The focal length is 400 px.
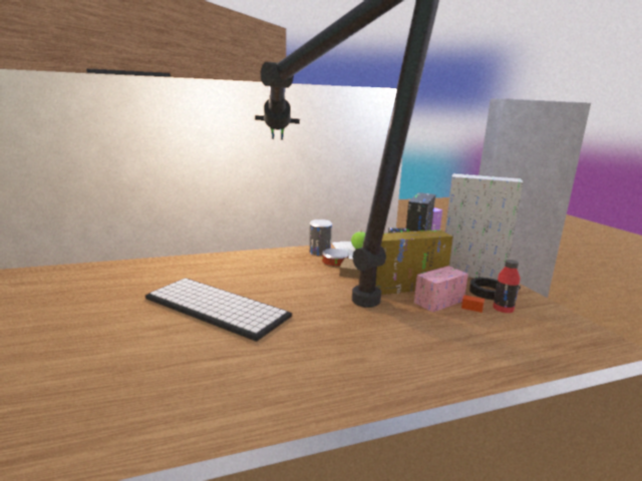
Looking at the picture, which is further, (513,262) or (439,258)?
(439,258)

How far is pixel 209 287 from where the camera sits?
1.05 metres

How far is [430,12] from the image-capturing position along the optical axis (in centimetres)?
73.9

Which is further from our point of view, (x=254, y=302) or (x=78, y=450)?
(x=254, y=302)

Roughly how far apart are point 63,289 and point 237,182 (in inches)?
28.81

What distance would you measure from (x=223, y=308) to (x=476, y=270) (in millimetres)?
738

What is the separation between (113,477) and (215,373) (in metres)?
0.23

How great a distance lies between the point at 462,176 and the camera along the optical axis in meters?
1.14

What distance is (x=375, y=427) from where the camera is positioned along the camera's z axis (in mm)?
397

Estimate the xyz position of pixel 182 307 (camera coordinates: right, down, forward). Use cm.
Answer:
(-32.8, 15.7, 94.7)

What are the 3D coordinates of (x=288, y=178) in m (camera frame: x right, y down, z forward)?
(-0.134, -0.254, 1.652)

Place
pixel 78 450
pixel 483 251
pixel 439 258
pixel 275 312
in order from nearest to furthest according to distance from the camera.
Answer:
pixel 78 450 < pixel 275 312 < pixel 439 258 < pixel 483 251

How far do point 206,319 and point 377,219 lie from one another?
1.478ft

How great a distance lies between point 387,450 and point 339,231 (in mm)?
1427

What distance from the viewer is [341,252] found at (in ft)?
4.21

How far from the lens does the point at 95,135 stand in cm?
139.1

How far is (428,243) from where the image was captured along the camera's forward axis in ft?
3.50

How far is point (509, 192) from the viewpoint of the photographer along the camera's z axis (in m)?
1.10

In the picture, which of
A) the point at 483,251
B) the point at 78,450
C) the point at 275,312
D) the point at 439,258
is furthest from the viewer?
the point at 483,251

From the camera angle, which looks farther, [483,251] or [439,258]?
[483,251]

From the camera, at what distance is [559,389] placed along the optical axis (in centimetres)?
46.1

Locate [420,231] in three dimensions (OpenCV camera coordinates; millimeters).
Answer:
(276, -24, 1111)

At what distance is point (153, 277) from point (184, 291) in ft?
0.56
